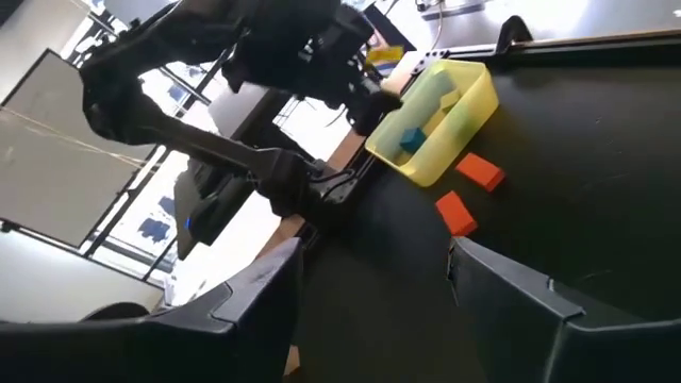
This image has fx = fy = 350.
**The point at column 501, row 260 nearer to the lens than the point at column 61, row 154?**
Yes

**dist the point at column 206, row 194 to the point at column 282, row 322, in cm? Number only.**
96.2

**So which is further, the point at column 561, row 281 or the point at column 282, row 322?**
point at column 561, row 281

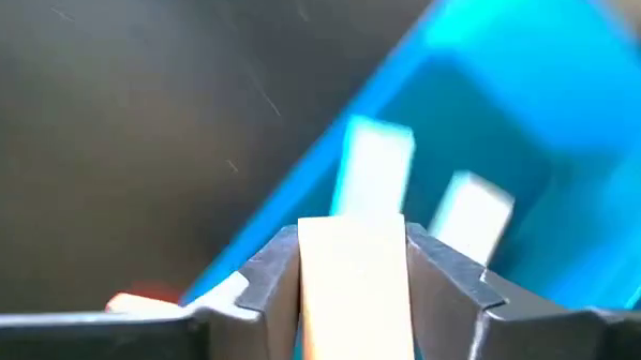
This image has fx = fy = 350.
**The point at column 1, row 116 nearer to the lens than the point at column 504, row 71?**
Yes

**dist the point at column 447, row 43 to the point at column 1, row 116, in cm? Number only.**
21.8

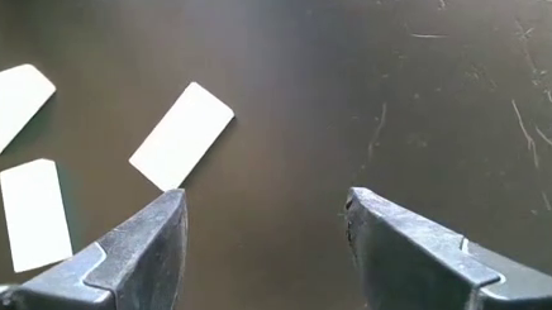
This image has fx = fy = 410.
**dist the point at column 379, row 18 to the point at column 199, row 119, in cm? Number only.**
12.8

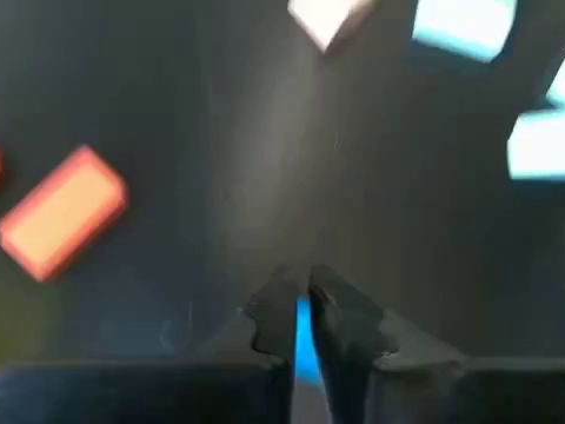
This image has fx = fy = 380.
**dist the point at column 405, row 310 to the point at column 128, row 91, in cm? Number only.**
21.0

